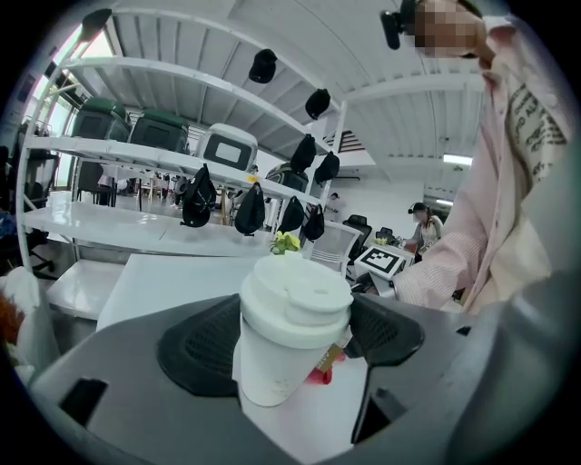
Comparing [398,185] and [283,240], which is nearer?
[283,240]

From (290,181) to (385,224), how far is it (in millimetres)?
3826

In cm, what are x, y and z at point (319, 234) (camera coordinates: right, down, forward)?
(19.1, 3.1, 102.6)

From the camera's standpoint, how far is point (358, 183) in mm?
4354

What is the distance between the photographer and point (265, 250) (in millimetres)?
834

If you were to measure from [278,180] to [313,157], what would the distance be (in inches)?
13.40

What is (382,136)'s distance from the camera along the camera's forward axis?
2.23 meters

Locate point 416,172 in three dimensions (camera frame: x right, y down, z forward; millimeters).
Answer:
(3326, -1596, 2824)

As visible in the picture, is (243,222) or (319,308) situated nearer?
(319,308)

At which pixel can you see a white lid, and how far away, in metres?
[289, 331], 0.059 metres

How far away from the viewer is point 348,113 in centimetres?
179.6

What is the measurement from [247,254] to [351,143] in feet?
15.04

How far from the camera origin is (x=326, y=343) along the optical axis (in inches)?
2.51

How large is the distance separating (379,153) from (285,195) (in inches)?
125.07

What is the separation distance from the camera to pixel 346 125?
78.36 inches

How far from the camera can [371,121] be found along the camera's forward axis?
1921mm

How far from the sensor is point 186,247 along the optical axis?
0.55 m

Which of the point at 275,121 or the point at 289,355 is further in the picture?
the point at 275,121
